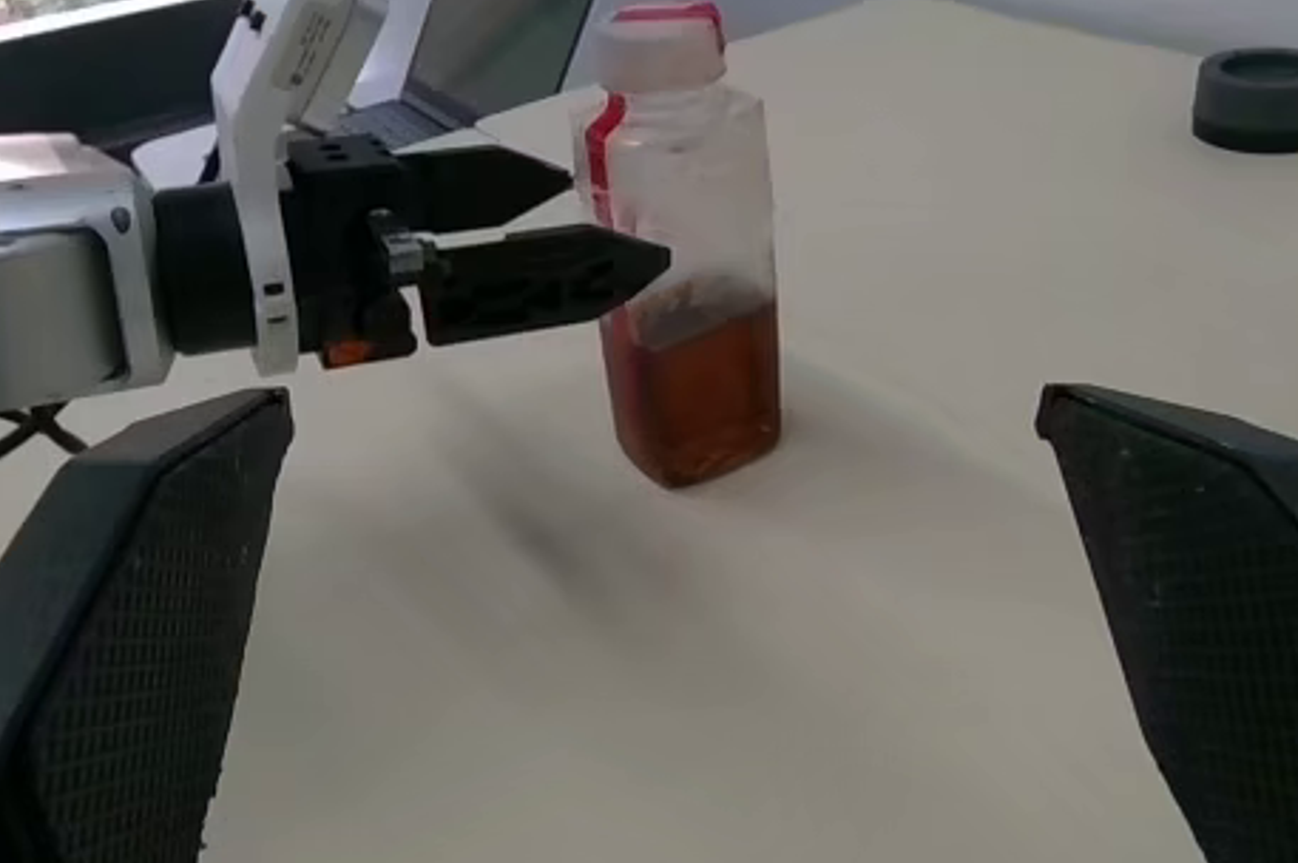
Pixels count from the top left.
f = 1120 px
Report x, y, z in cm for the bottle, relative to the camera, with axes x right, y down, z forward. (3.7, -4.8, 34.3)
